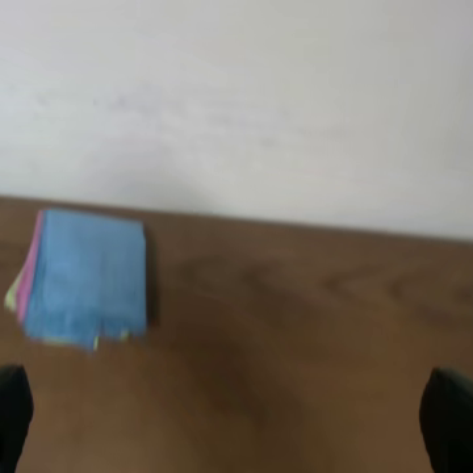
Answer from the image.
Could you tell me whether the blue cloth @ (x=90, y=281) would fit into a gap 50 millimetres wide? No.
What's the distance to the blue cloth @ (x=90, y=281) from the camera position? Estimated at 0.434 metres.
